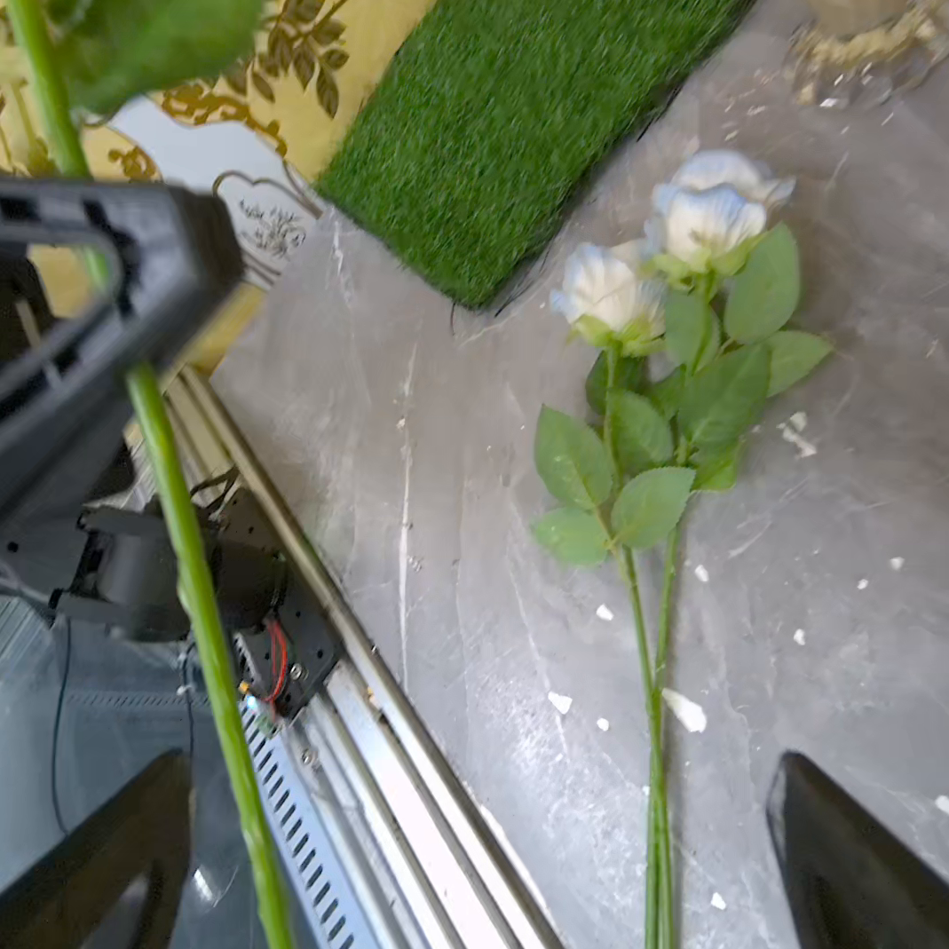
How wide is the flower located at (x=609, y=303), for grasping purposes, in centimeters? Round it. 7 cm
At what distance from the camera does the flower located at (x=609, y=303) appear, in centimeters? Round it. 36 cm
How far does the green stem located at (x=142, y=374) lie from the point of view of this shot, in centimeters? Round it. 10 cm
